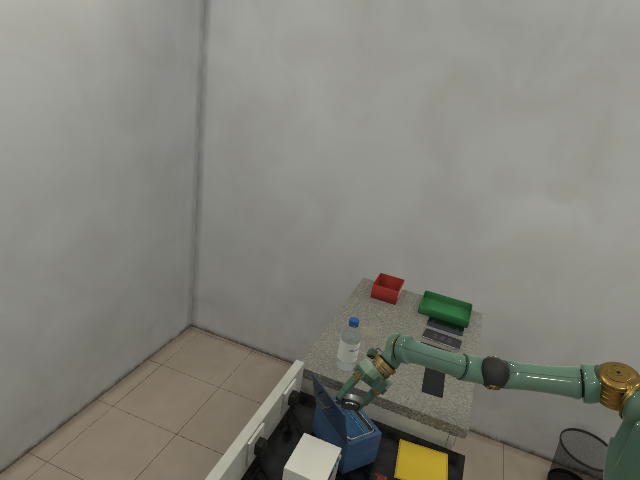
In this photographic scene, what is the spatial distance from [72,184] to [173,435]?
1.312m

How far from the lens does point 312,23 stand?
2268 millimetres

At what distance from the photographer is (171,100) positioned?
2.401m

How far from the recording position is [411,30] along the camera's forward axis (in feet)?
6.940

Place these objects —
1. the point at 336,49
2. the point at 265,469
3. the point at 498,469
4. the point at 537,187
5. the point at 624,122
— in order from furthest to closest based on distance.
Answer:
the point at 498,469 > the point at 336,49 > the point at 537,187 > the point at 624,122 > the point at 265,469

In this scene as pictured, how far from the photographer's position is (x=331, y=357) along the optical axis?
1.661 meters

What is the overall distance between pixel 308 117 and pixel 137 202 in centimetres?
98.3

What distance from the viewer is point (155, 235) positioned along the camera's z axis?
257.4 centimetres

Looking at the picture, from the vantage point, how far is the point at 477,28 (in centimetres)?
201.7

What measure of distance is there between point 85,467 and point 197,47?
213.6 cm

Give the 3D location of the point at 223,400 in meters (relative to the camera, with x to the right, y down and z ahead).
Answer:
(-0.542, 0.902, 2.603)

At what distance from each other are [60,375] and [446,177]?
2.072 metres

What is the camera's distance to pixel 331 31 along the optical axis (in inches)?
88.45

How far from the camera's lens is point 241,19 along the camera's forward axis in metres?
2.393

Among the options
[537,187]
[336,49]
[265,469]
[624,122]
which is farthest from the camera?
[336,49]

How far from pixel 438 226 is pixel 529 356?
2.702 ft

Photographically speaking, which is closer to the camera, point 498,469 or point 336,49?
point 336,49

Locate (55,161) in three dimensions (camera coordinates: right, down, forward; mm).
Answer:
(-1058, -314, 1854)

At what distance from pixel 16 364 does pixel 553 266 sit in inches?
95.67

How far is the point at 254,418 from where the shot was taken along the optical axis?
1284mm

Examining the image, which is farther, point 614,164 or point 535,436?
point 535,436

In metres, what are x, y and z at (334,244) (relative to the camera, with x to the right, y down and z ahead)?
(0.081, 0.025, 2.601)

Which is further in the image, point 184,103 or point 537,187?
point 184,103
